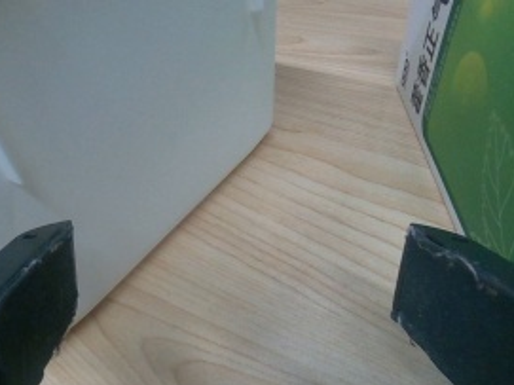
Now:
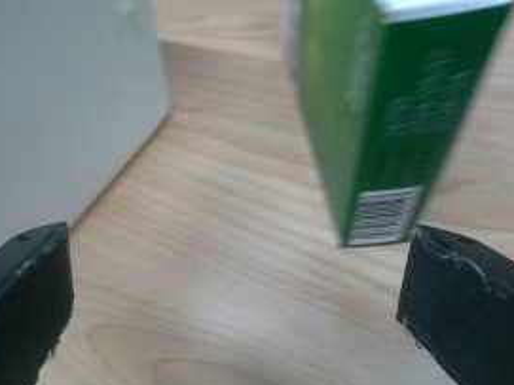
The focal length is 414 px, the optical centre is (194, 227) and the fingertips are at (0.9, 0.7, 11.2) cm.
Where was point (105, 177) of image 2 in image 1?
[200, 192]
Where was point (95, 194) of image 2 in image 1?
[188, 210]
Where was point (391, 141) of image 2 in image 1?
out of view
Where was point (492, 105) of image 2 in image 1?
out of view
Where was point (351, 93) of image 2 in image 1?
out of view
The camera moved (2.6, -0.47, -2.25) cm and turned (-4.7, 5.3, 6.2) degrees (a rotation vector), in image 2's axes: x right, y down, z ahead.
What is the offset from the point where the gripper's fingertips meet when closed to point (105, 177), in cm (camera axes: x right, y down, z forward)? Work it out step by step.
In image 1: (200, 192)
Lens distortion: small
With the camera's turn undone = (200, 192) rotated by (4.7, -5.3, -6.2) degrees = (156, 159)
Parallax in x = 156 - 105 = 51 px
Pixels from centre = 156 - 194 = -38 px
Depth = (focal length * move right - pixels from centre * move ahead) / parallax = (414 * 2.6 - (-38) * (-2.25)) / 51 = (1076.4 - 85.5) / 51 = 990.9 / 51 = 19.4 cm
Right of the camera = (x - centre x) * depth / focal length = (105 - 194) * 19.4 / 414 = -4.2 cm
Down from the camera = (y - centre y) * depth / focal length = (177 - 227) * 19.4 / 414 = -2.3 cm
From the fingertips = (right, down, depth) - fingertips = (-4.2, -2.3, 19.4) - (0.9, 0.7, 11.2) = (-5.1, -3.0, 8.2) cm
Between the fingers? no
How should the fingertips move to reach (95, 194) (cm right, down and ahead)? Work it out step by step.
In image 1: (188, 210)
Lens distortion: small
With the camera's turn undone = (188, 210) rotated by (4.7, -5.3, -6.2) degrees = (146, 178)
Parallax in x = 146 - 95 = 51 px
Pixels from centre = 146 - 194 = -48 px
Depth = (focal length * move right - pixels from centre * move ahead) / parallax = (414 * 2.6 - (-48) * (-2.25)) / 51 = (1076.4 - 108) / 51 = 968.4 / 51 = 19.0 cm
Right of the camera = (x - centre x) * depth / focal length = (95 - 194) * 19.0 / 414 = -4.5 cm
Down from the camera = (y - centre y) * depth / focal length = (194 - 227) * 19.0 / 414 = -1.5 cm
From the fingertips = (right, down, depth) - fingertips = (-4.5, -1.5, 19.0) - (0.9, 0.7, 11.2) = (-5.4, -2.2, 7.8) cm
Between the fingers? no
